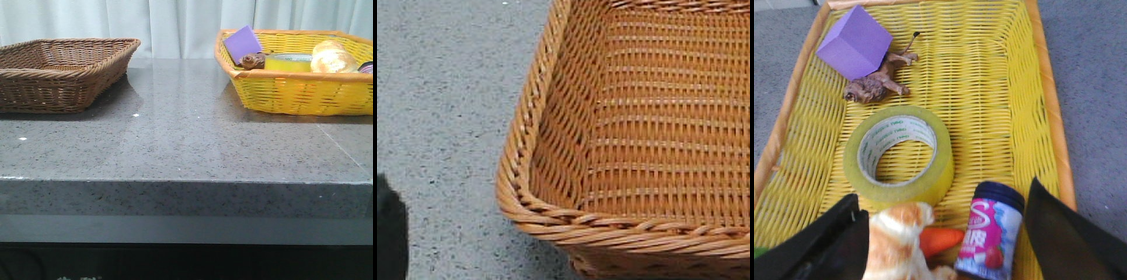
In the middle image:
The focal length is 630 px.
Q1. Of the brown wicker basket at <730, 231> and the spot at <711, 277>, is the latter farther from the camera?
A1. Yes.

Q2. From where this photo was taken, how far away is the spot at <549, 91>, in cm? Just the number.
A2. 36.2

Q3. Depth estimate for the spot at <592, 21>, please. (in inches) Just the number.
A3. 18.9

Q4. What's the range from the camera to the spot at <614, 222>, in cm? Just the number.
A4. 27.2

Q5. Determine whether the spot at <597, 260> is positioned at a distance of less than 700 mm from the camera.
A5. Yes.

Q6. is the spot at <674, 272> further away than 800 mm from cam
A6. No.

